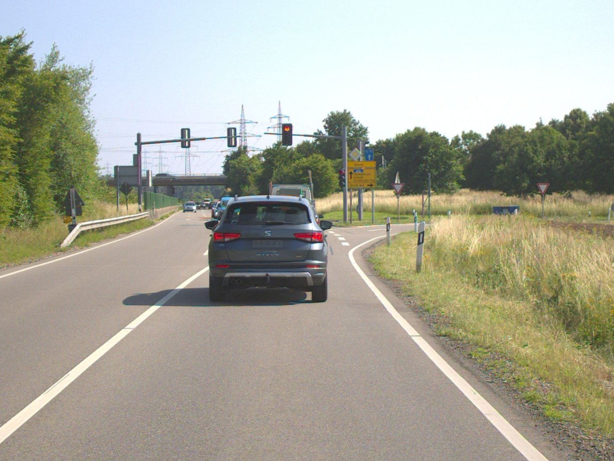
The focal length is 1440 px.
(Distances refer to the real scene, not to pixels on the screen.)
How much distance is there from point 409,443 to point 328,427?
775 millimetres

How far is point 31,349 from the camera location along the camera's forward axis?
14529 mm

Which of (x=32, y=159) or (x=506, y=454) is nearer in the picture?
(x=506, y=454)

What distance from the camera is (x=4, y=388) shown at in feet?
38.3

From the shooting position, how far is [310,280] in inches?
815

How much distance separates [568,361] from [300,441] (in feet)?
17.6

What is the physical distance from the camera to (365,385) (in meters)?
12.0

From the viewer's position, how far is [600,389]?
11.8 meters

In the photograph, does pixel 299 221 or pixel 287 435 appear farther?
pixel 299 221

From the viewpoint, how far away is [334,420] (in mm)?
10075

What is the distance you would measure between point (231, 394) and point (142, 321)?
6.57 meters

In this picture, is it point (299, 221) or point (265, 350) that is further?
point (299, 221)

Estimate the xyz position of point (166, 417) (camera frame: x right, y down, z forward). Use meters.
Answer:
(-0.99, 1.31, 10.11)

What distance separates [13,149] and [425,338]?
3457 centimetres

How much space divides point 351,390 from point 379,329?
17.8ft

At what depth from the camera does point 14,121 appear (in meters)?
48.4

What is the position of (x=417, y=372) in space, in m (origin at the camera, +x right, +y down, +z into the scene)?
(1.00, 1.28, 13.01)

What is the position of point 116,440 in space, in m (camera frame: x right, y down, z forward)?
(-1.21, 1.32, 9.13)

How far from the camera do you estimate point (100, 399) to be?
11.0 meters

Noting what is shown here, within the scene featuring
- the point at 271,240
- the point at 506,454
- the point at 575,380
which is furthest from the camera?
the point at 271,240

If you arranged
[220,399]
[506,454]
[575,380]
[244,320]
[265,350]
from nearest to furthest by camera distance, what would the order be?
[506,454] → [220,399] → [575,380] → [265,350] → [244,320]

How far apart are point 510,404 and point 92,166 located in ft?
202

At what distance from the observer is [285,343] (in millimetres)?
15360
